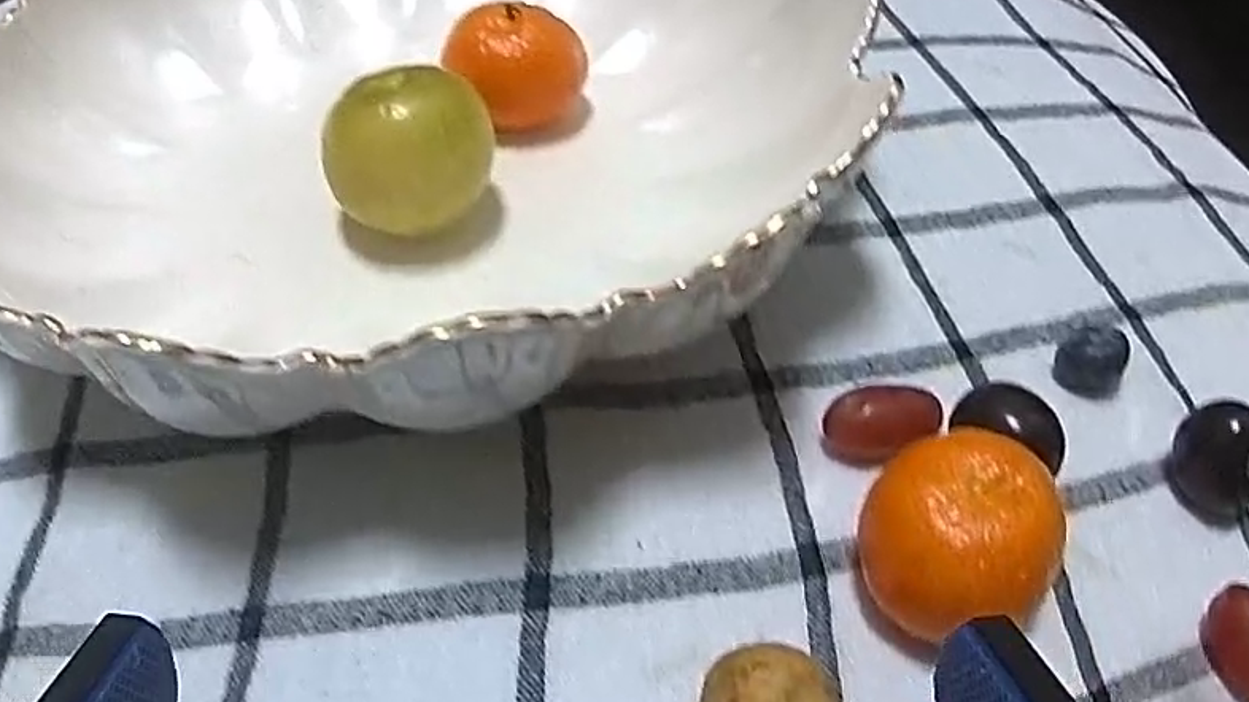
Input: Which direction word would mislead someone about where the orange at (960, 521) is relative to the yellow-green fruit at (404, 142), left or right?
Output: left
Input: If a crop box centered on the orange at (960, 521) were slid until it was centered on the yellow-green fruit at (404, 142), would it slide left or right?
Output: left
